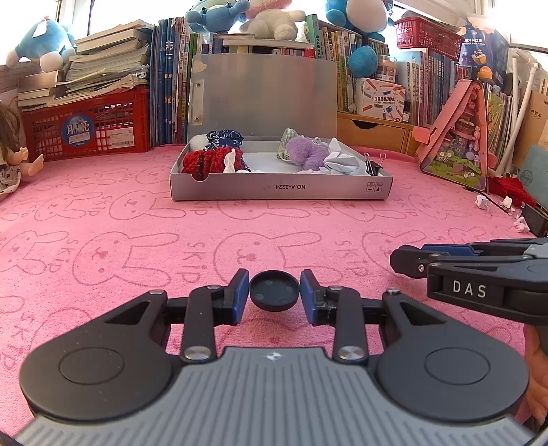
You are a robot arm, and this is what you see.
1. What is the distance between the camera and point (114, 235)? (Unit: m) Just the number.
0.231
2. Estimate the camera's range to the pink bunny-print mat at (171, 239). (Unit: m) Just the number.
0.236
3. Tell me the distance from the viewpoint to the red basket at (84, 128). (Unit: m) Just the number.
0.449
4. delta depth the open grey box at (280, 188) vs the round black cap at (274, 290)? (Unit: m) Just the number.
0.152
